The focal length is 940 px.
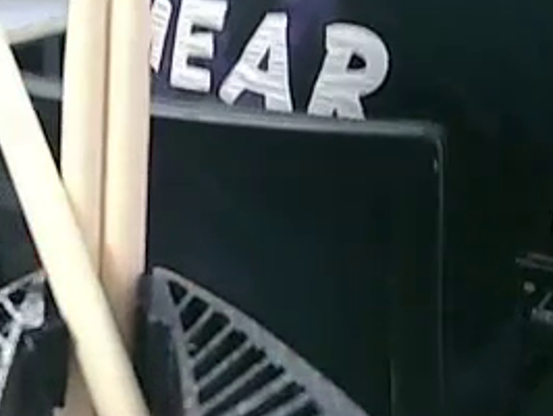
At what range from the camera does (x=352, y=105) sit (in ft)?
1.917

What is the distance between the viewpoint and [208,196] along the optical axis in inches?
21.93

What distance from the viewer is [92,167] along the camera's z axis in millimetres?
139

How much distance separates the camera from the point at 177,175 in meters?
0.553

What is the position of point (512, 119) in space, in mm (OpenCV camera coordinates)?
(142, -54, 593)

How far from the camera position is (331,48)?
583 mm

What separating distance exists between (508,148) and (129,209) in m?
0.494

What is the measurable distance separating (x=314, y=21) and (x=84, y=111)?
46.3 cm

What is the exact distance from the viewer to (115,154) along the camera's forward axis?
14.0 centimetres

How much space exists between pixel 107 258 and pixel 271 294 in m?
0.453

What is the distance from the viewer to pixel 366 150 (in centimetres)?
51.2

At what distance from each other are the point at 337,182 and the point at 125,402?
1.344 feet

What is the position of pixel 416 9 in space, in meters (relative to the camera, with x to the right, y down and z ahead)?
(0.083, -0.119, 0.572)

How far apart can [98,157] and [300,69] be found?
462 millimetres

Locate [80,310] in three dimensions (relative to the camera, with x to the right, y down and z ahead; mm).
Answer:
(-26, 14, 126)

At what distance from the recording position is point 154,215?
576mm

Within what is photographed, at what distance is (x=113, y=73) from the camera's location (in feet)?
0.462
